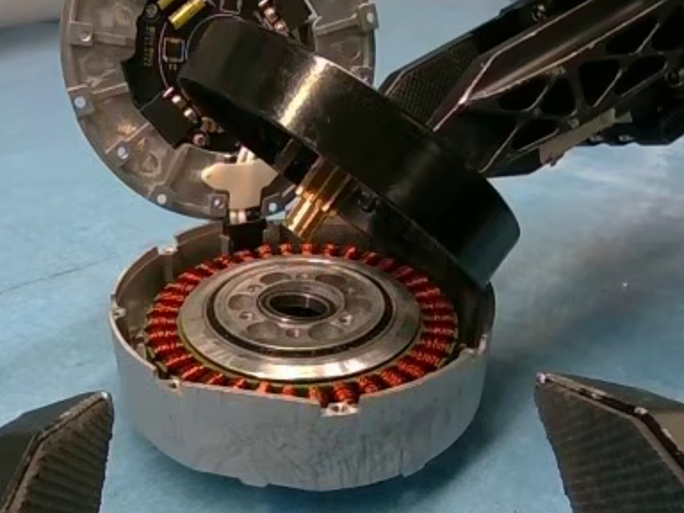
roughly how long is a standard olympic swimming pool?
50 metres
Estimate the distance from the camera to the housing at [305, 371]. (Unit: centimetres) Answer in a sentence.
I'd estimate 14.5 cm.
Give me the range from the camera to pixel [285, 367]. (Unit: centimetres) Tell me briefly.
Around 14.6 cm.
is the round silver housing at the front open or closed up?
it's open
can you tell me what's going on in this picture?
an opened-up motor with copper coils in a round silver housing sits on a blue surface, with a black ring-shaped part with a brass-coloured shaft tilted above it, a circuit board in a round metal cover behind, and robot grippers around it.
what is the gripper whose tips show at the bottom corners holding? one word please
nothing
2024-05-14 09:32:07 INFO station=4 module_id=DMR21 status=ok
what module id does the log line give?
DMR21
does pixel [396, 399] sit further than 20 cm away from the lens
no
